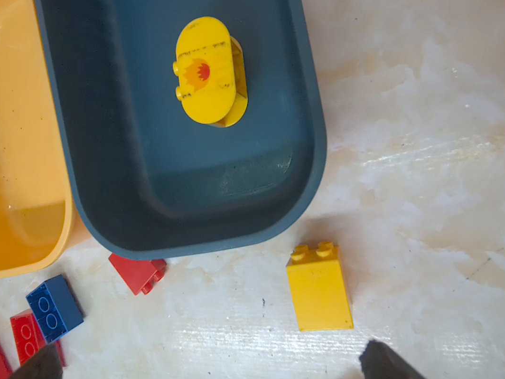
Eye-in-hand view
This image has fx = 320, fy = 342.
**Question:** Would a robot be mistaken if it reported that the yellow brick located at (313, 268) appears right of the rounded yellow lego located at (209, 66) in the camera image?
**Answer:** No.

**Question:** Suppose you tipped the photo onto its side so its top edge faced right. Which of the yellow brick located at (313, 268) or the rounded yellow lego located at (209, 66) would sit nearer the left edge?
**Answer:** The yellow brick.

**Question:** After releasing the rounded yellow lego located at (209, 66), which way in the camera image should the wrist move to get to the yellow brick located at (313, 268), right or left?
**Answer:** Right.

